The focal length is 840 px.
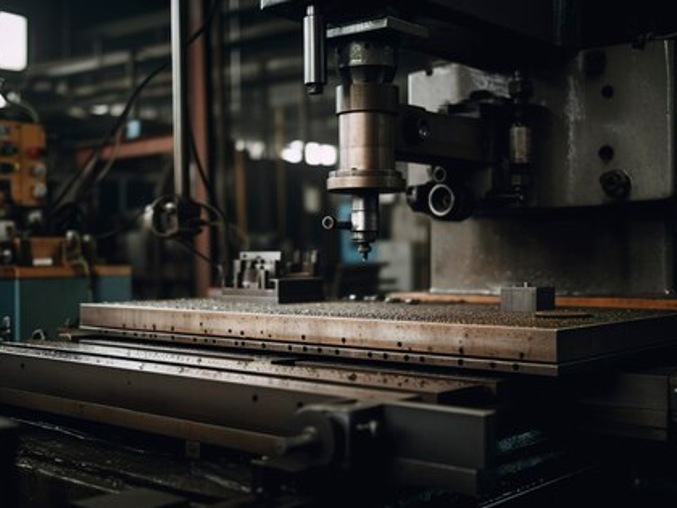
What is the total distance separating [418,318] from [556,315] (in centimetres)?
19

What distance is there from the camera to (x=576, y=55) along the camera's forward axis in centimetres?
159

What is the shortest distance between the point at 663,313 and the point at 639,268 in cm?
41

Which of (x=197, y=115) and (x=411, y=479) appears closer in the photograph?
(x=411, y=479)

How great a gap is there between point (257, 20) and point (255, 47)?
501 millimetres

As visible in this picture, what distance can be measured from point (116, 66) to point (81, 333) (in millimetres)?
5645

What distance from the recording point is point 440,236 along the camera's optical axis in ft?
6.12

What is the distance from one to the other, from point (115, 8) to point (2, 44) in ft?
4.80

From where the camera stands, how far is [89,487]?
0.90 meters

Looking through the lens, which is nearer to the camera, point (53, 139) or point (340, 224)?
point (340, 224)

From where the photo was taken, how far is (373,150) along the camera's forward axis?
1223 mm

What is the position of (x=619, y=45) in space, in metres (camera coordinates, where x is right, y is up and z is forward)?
(0.50, 0.37, 1.53)

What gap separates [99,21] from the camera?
27.9 ft

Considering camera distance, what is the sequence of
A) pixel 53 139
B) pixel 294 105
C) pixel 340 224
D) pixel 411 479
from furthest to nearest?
1. pixel 294 105
2. pixel 53 139
3. pixel 340 224
4. pixel 411 479

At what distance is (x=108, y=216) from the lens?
5.09 meters

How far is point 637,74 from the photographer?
1512mm

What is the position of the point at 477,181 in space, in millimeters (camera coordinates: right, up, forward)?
(259, 135, 1582)

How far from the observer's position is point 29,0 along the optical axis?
7874 millimetres

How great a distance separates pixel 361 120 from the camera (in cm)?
122

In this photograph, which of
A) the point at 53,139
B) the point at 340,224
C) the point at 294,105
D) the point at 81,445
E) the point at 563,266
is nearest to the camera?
the point at 81,445

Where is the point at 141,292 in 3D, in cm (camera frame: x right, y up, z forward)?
(-124, -24, 520)

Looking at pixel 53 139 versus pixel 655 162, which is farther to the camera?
pixel 53 139

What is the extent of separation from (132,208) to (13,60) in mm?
3050
